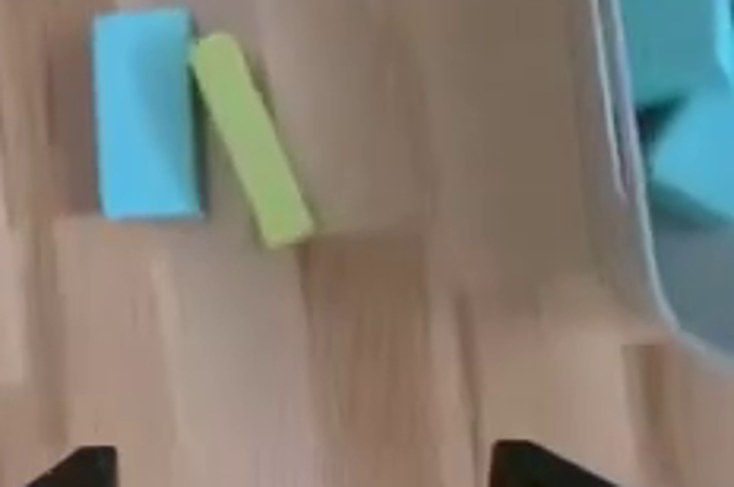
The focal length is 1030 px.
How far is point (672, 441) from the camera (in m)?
0.299
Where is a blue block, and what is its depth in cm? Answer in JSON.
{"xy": [722, 147], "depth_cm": 26.2}
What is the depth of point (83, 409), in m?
0.323
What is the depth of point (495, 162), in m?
0.305
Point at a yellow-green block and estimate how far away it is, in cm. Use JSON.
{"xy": [238, 105], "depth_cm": 28.9}
